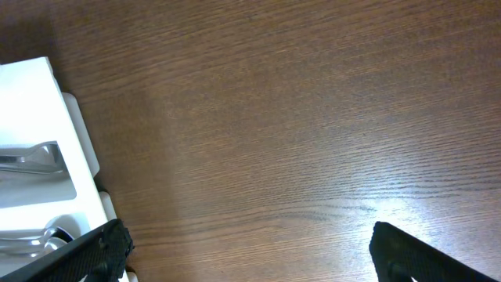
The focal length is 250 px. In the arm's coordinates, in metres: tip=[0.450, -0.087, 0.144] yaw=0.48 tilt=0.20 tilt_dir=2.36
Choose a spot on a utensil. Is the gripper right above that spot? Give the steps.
Utensil: pixel (39, 159)
Spot straight below the gripper: (258, 139)
Gap right in the image ≈ -0.225 m
Gap up in the image ≈ -0.025 m
Image right, in the arm's axes = (cos(yaw), sin(yaw)) = (cos(0.48), sin(0.48)) = (0.887, 0.462)
Image up, in the arm's axes = (-sin(yaw), cos(yaw)) = (-0.462, 0.887)
Move = gap right × image right + gap up × image up = -0.225 × (0.887, 0.462) + (-0.025) × (-0.462, 0.887) = (-0.188, -0.126) m
New position = tip + move = (0.450, -0.087) + (-0.188, -0.126) = (0.262, -0.213) m
Length of the move = √((-0.188)² + (-0.126)²) = 0.226 m
Lined up (within 0.02 m)? 0.226 ≥ 0.02, so no
